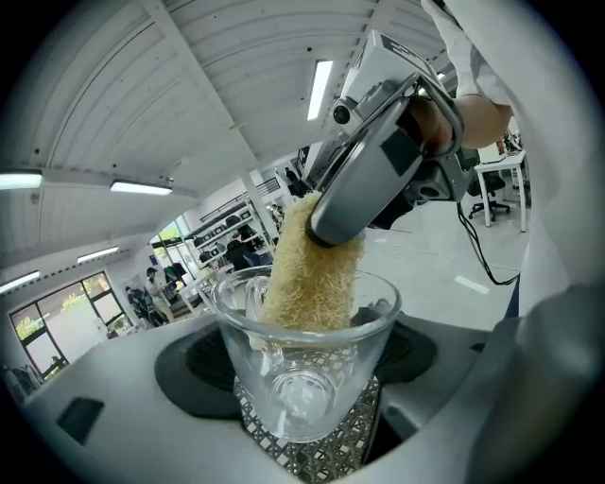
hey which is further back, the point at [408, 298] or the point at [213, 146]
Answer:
point at [213, 146]
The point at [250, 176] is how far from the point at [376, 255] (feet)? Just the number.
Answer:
11.3
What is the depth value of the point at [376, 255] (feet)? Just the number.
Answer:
6.7
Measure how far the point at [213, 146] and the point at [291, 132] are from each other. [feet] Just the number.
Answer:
6.0
